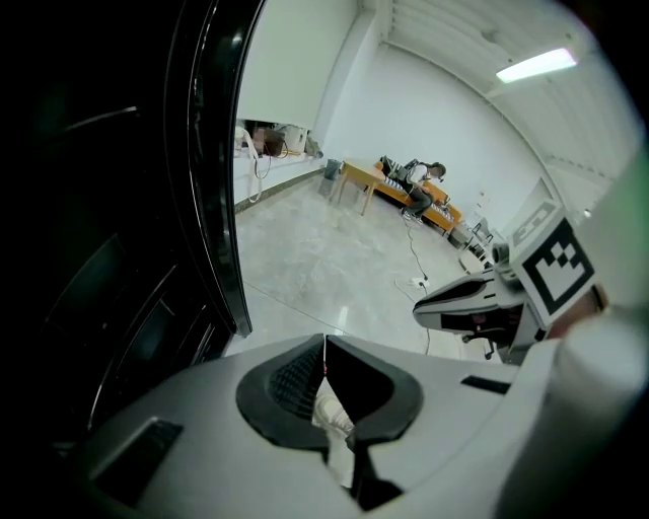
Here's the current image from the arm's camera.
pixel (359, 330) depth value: 0.7m
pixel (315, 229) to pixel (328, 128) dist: 1.6m
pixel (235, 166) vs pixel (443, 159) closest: pixel (235, 166)
